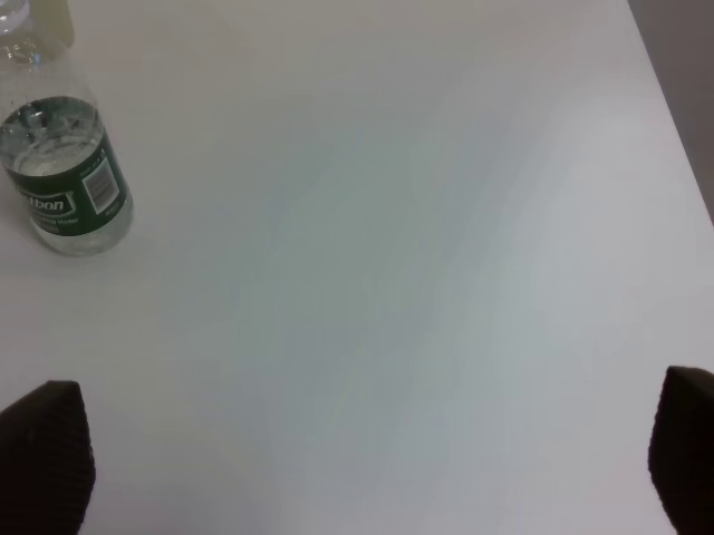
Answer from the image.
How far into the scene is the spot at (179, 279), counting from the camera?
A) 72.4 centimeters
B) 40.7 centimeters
B)
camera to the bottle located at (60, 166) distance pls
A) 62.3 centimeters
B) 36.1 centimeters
B)
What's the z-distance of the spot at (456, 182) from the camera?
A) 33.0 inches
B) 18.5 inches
B)
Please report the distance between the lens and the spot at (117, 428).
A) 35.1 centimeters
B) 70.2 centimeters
A)
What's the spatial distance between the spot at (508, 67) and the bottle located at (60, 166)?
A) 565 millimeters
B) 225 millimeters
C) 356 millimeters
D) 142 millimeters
C)
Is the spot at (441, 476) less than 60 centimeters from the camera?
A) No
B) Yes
B)
